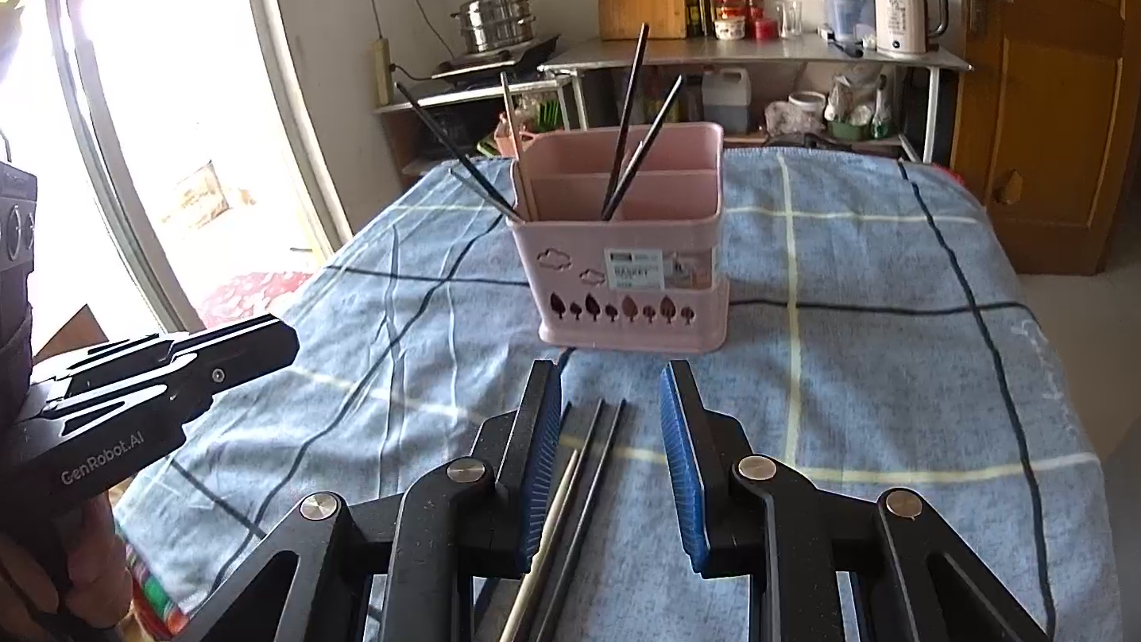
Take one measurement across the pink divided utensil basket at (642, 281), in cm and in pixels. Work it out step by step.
Physical size ≈ 14.0 cm
Edge pixels: (516, 244), (720, 237)
Size in the image = √((720 − 516)² + (244 − 237)²) = 204 px
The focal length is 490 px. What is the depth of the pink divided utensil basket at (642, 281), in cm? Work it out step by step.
Depth = focal length × physical size / size in the image = 490 × 14.0 / 204 = 33.6 cm
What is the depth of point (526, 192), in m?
0.358
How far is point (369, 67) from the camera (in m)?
1.454
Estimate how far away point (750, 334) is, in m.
0.354
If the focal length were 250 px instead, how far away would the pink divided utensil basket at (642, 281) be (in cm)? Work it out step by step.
Depth = focal length × physical size / size in the image = 250 × 14.0 / 204 = 17.2 cm
